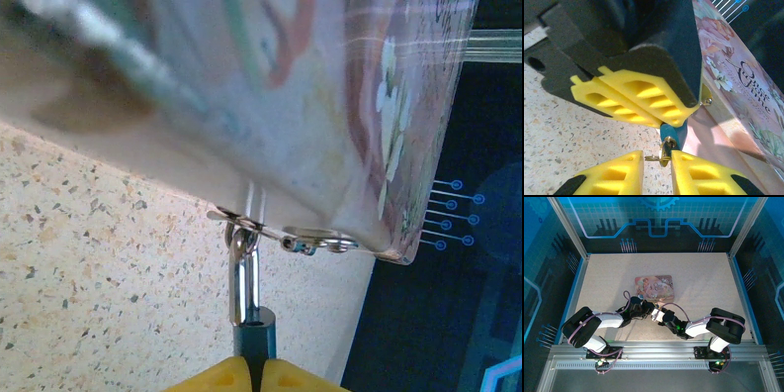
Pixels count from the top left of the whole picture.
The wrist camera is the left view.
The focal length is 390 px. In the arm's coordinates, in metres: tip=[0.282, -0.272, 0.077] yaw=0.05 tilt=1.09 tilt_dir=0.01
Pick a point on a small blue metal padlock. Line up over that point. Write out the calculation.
Small blue metal padlock: at (255, 337)
Going straight down, the gripper lands at: (69, 297)
Gap right in the picture ≈ 0.001 m
Gap up in the picture ≈ 0.012 m (measured in the arm's xy plane; from this camera angle, the point appears below the landing spot)
Picture right, in the arm's axes = (cos(yaw), sin(yaw)) = (cos(0.05), sin(0.05)) = (0.999, 0.050)
Picture up, in the arm's axes = (-sin(yaw), cos(yaw)) = (-0.050, 0.999)
Move = gap right · picture right + gap up · picture up = 0.001 · (0.999, 0.050) + 0.012 · (-0.050, 0.999) = (0.000, 0.012) m
Goal = tip + move = (0.282, -0.272) + (0.000, 0.012) = (0.282, -0.260) m
Distance to move = √(0.000² + 0.012²) = 0.012 m
Lined up before moving (within 0.02 m)? 0.012 < 0.02, so yes
